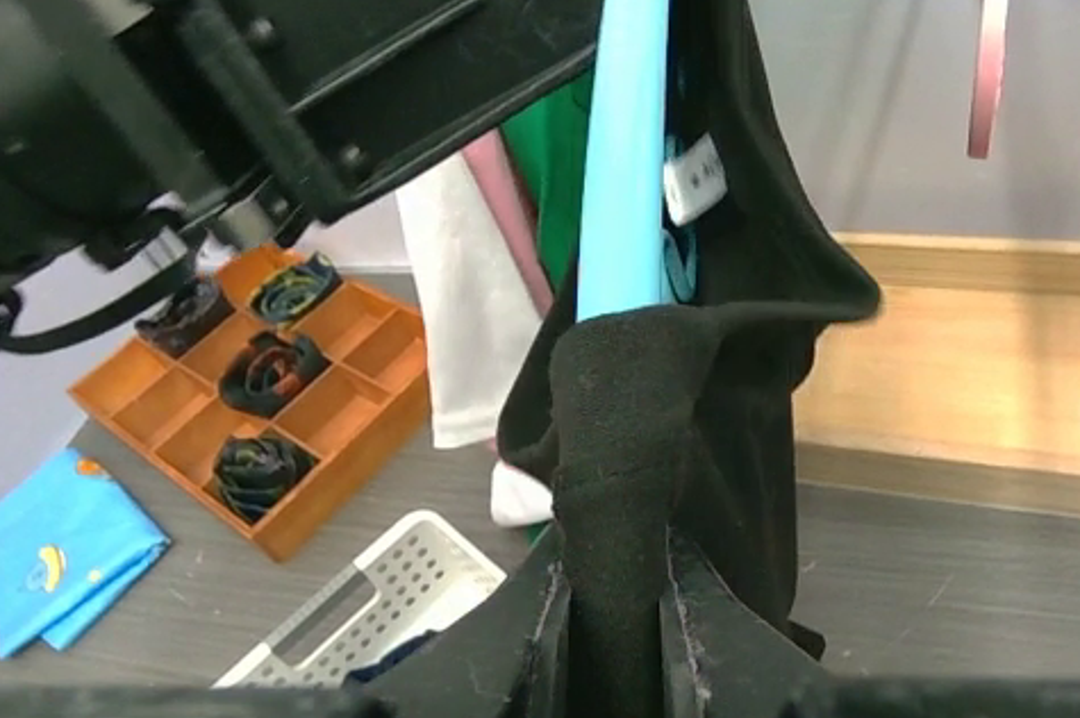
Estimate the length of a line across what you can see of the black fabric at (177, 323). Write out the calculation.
Actual size ≈ 8.7 cm
Edge pixels: (151, 344), (221, 292)
Size in pixels = √((221 - 151)² + (344 - 292)²) = 87 px
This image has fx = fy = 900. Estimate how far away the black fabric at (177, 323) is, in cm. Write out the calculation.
Distance = focal length × actual size / size in pixels = 900 × 8.7 / 87 = 90.0 cm
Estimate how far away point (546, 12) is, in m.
0.19
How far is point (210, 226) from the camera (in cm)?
17.9
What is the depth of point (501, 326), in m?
0.38
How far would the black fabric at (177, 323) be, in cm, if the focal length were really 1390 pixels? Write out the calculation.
Distance = focal length × actual size / size in pixels = 1390 × 8.7 / 87 = 139.0 cm
